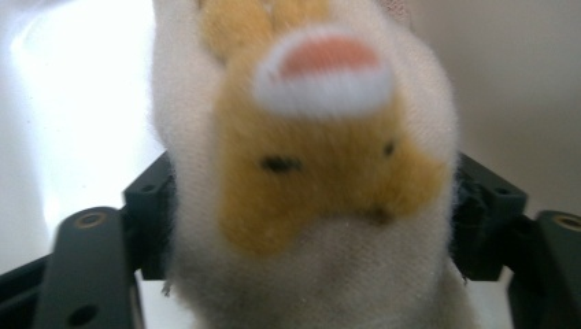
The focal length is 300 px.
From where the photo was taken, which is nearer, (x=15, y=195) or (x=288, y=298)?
(x=288, y=298)

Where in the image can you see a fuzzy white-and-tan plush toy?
[308, 170]

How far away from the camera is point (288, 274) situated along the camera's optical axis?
71mm

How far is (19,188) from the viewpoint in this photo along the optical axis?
0.423 ft

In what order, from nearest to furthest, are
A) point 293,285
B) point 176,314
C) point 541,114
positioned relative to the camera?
point 293,285, point 176,314, point 541,114

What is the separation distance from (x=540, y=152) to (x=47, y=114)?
0.726 feet

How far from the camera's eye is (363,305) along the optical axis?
7.2 cm

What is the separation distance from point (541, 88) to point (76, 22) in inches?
8.46

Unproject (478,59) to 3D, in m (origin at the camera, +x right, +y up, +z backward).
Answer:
(0.085, 0.047, -0.133)

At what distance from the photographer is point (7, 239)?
0.12 metres

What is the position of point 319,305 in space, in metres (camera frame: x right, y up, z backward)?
(0.007, -0.034, -0.071)

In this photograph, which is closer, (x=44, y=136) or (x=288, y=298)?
(x=288, y=298)

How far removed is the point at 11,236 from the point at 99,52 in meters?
0.09

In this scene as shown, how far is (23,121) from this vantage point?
0.444 ft

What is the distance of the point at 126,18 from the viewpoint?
0.14 metres

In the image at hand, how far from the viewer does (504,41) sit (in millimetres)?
133

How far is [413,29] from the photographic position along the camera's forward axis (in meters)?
0.14
